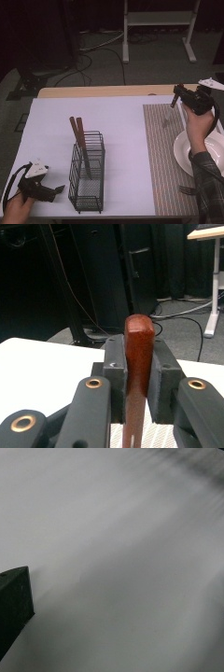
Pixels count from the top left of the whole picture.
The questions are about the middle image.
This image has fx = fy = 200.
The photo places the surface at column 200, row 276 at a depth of 1.99 m.
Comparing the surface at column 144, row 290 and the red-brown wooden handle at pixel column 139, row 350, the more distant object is the surface at column 144, row 290.
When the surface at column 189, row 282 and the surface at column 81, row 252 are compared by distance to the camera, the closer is the surface at column 81, row 252.
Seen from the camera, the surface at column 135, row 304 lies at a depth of 1.58 m.
